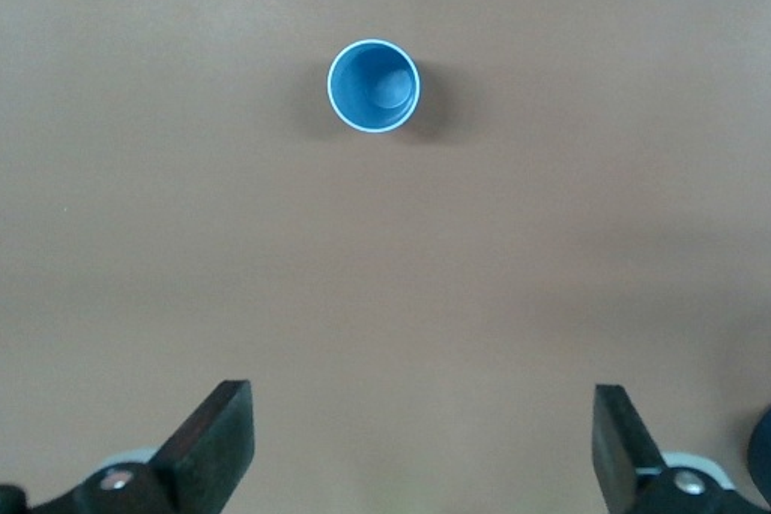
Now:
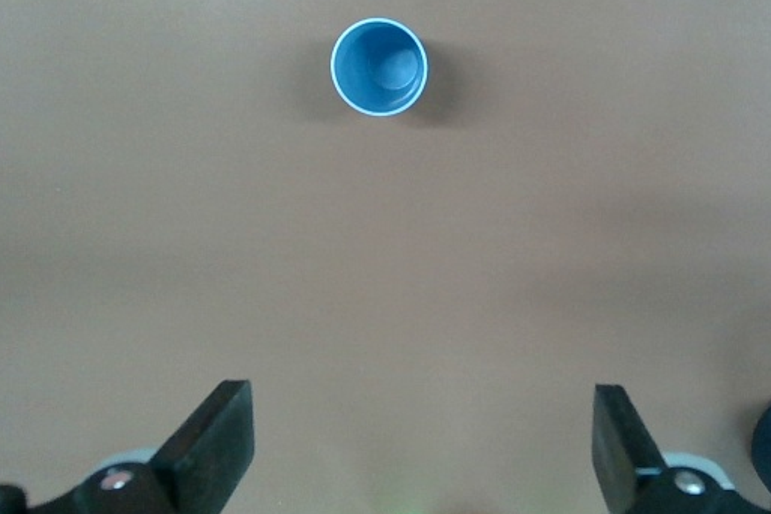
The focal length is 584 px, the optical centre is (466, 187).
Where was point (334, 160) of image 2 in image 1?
[332, 177]
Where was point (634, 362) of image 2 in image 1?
[629, 373]
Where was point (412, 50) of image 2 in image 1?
[406, 70]
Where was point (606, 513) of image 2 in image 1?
on the gripper
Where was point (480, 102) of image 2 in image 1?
[472, 120]
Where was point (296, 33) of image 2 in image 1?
[295, 56]
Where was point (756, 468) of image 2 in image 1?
[752, 476]
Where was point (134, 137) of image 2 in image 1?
[139, 157]
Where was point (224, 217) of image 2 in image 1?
[226, 233]
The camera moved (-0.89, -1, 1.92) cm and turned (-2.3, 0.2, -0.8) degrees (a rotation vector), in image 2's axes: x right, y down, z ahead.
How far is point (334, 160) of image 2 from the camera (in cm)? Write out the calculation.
In image 1: (332, 177)
Lens distortion: small
Corrected for the turn = (332, 177) rotated by (2.3, -0.2, 0.8) degrees = (330, 152)
Parallax in y = 152 - 160 = -8 px, too small to triangulate
Depth ≈ 59.7 cm
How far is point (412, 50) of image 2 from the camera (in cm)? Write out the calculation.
In image 1: (406, 70)
Lens distortion: small
Corrected for the turn = (406, 70) rotated by (2.3, -0.2, 0.8) degrees = (405, 45)
Parallax in x = 405 - 412 = -7 px, too small to triangulate
Depth ≈ 56.4 cm
